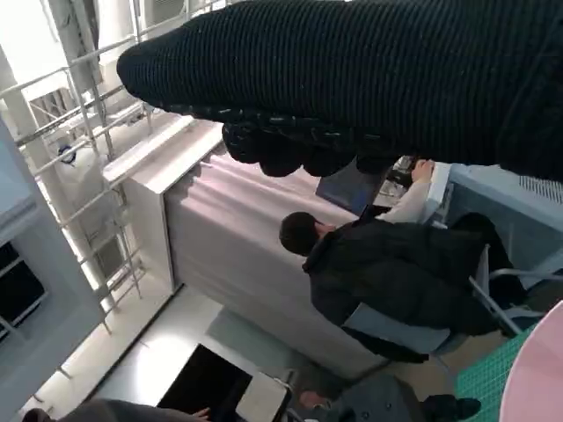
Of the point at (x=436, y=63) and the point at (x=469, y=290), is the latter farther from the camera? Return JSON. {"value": true}
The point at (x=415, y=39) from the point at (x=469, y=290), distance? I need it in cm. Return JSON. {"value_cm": 112.7}
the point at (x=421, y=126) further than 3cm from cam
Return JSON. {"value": true}
